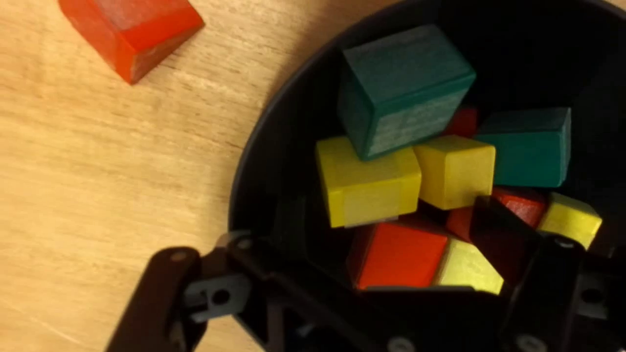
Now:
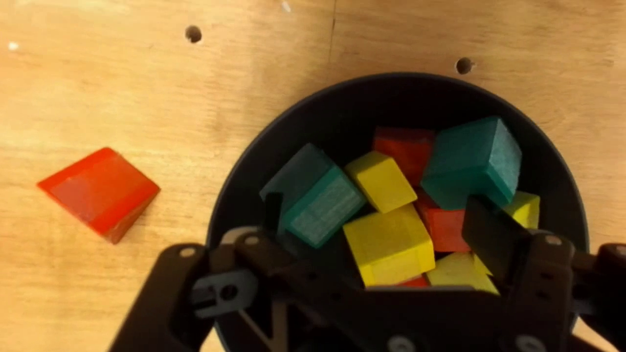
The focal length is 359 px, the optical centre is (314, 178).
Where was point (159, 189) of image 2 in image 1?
[203, 24]
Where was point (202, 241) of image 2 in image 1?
[247, 108]
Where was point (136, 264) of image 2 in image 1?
[155, 117]
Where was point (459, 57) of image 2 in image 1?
out of view
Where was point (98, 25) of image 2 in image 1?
out of view
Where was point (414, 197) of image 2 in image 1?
moved
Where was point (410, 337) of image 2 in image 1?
on the gripper
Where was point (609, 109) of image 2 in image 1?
out of view
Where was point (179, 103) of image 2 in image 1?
out of view
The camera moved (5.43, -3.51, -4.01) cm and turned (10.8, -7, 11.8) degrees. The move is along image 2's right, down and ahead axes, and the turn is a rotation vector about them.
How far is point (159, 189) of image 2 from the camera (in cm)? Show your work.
Same point in image 1: (203, 24)
Lens distortion: small
With the camera's turn undone = (203, 24) rotated by (-10.8, 7, -11.8) degrees = (234, 121)
Disparity in x = 234 - 159 = 75 px
Pixels from centre = 234 - 314 = -80 px
Depth = (focal length · move right - pixels from centre · move ahead) / disparity = (359 · 5.43 - (-80) · (-4.01)) / 75 = (1949.37 - 320.8) / 75 = 1628.57 / 75 = 21.7 cm
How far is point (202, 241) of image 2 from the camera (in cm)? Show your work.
Same point in image 1: (247, 108)
Lens distortion: small
With the camera's turn undone = (247, 108) rotated by (-10.8, 7, -11.8) degrees = (287, 187)
Disparity in x = 287 - 202 = 85 px
Pixels from centre = 287 - 314 = -27 px
Depth = (focal length · move right - pixels from centre · move ahead) / disparity = (359 · 5.43 - (-27) · (-4.01)) / 85 = (1949.37 - 108.27) / 85 = 1841.1 / 85 = 21.7 cm
